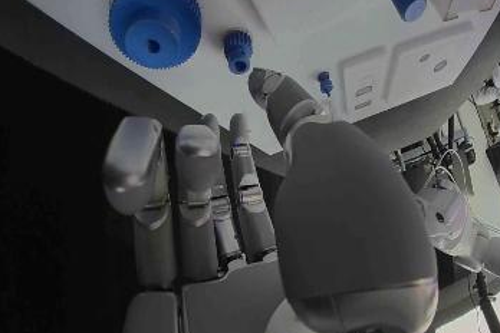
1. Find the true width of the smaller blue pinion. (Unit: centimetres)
1.9 centimetres
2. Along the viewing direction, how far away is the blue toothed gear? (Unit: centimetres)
8.4 centimetres
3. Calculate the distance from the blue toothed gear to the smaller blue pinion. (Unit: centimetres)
5.8 centimetres
